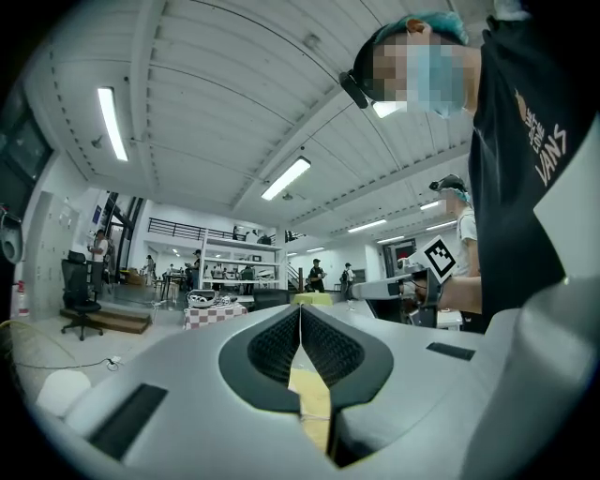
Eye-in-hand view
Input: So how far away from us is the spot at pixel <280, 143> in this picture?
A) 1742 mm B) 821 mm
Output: A
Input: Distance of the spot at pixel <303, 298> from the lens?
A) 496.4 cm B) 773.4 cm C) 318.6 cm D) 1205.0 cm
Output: C
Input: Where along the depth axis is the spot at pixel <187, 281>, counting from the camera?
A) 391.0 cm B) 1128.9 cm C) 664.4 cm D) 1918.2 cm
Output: A
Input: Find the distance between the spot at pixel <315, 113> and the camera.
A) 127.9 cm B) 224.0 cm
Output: A
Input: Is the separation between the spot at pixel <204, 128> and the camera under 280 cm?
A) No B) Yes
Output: B
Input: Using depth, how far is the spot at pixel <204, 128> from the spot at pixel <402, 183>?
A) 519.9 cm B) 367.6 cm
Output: B
